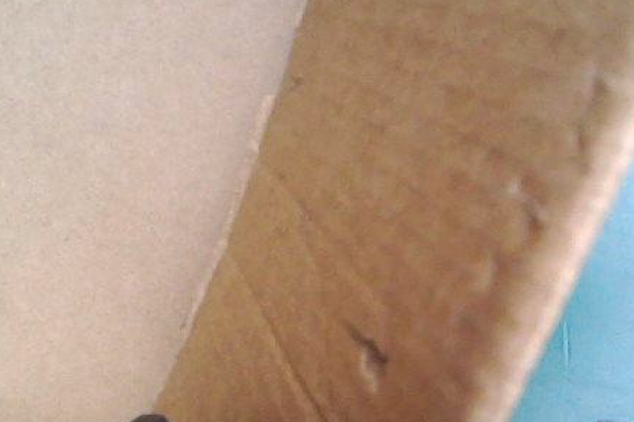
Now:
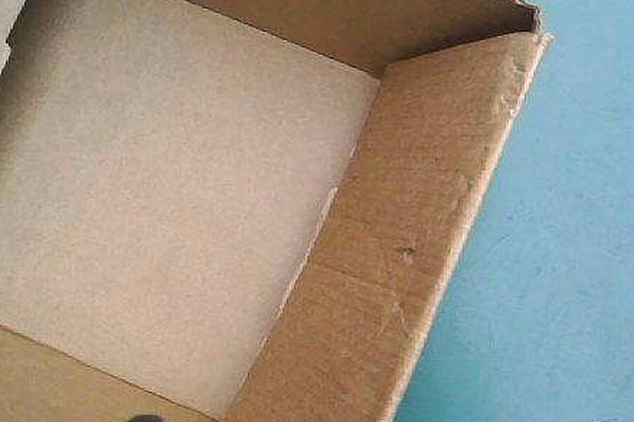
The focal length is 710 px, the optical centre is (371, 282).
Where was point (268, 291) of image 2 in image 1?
[157, 270]
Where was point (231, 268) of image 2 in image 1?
[86, 229]
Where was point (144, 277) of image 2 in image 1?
out of view
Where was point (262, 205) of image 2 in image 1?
[126, 107]
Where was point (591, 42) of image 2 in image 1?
out of view
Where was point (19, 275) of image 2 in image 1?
out of view
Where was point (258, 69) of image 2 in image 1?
out of view
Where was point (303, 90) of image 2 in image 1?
out of view
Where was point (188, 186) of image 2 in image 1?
out of view
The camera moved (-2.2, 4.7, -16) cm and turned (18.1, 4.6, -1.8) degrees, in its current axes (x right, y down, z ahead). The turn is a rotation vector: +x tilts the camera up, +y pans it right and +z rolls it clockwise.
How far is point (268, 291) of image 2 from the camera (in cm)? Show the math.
Same point in image 1: (157, 270)
Lens distortion: small
Without the rotation = (157, 270) rotated by (-18.1, -4.6, 1.8) degrees = (78, 496)
Shift in y = 496 - 291 = 205 px
Pixels from centre = 496 - 282 = 214 px
Depth = (focal length * move down - pixels from centre * move ahead) / shift = (710 * 4.7 - 214 * (-16)) / 205 = (3337 - (-3424)) / 205 = 6761 / 205 = 33.0 cm
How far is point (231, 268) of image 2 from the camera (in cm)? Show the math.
Same point in image 1: (86, 229)
Lens distortion: small
Without the rotation = (86, 229) rotated by (-18.1, -4.6, 1.8) degrees = (7, 449)
Shift in x = 7 - 231 = -224 px
Pixels from centre = 7 - 371 = -364 px
Depth = (focal length * move right - pixels from centre * move ahead) / shift = (710 * (-2.2) - (-364) * (-16)) / (-224) = (-1562 - 5824) / (-224) = -7386 / (-224) = 33.0 cm
